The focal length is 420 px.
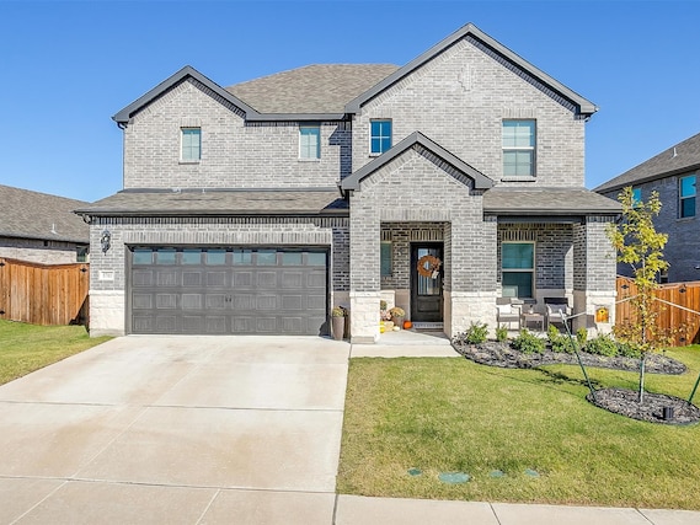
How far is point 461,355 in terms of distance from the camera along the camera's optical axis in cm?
1042

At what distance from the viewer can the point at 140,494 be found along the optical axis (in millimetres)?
4595

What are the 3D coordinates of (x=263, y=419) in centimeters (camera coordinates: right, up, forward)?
(-136, -248, 661)

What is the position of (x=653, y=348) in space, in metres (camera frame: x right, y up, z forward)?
(5.29, -1.50, 7.38)

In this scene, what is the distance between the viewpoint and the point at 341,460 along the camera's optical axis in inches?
211

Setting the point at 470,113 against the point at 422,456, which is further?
the point at 470,113

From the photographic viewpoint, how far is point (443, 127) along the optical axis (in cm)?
1394

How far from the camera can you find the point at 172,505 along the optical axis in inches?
173

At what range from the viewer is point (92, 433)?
610cm

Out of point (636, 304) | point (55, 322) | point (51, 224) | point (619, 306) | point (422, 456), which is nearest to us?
point (422, 456)

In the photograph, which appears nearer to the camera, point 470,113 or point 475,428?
point 475,428

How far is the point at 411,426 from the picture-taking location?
629 cm

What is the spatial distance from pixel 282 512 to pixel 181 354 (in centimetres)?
707

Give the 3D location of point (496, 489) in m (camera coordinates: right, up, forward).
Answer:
(1.63, -2.54, 4.70)

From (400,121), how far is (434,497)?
11.9 metres

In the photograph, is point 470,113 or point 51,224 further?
point 51,224

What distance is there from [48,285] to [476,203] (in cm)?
1523

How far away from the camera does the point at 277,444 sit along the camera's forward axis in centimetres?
580

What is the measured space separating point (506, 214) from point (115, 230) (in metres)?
11.7

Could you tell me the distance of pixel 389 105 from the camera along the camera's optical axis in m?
14.1

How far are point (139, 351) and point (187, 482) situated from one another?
6.94 metres

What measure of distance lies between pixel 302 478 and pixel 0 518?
3.04 metres

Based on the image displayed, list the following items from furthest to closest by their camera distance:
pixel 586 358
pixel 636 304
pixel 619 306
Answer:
pixel 619 306 > pixel 586 358 > pixel 636 304
